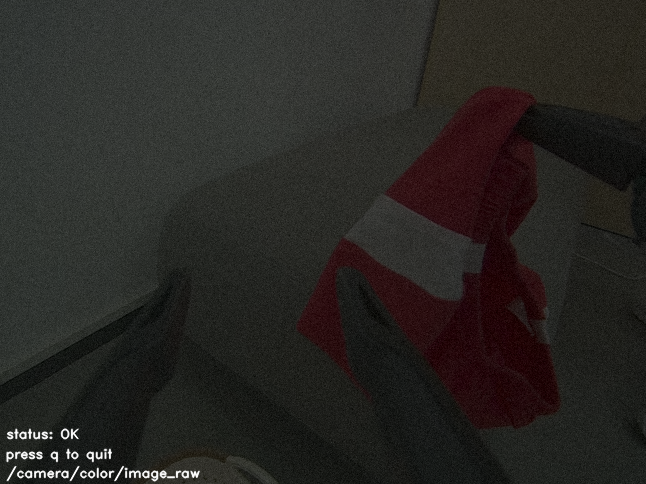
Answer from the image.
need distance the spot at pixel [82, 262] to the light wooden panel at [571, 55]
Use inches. 55.7in
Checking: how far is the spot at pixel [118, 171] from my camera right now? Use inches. 24.0in
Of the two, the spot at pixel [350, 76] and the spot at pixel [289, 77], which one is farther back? The spot at pixel [350, 76]
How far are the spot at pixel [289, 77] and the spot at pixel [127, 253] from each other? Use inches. 22.0in
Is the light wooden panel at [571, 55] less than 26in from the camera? No
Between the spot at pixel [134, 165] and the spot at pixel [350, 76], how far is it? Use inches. 28.8in
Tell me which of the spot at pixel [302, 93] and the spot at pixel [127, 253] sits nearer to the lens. The spot at pixel [127, 253]
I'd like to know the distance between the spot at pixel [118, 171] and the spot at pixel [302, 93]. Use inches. 21.0in
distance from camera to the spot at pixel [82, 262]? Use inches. 23.7in
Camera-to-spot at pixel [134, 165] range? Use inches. 24.9in
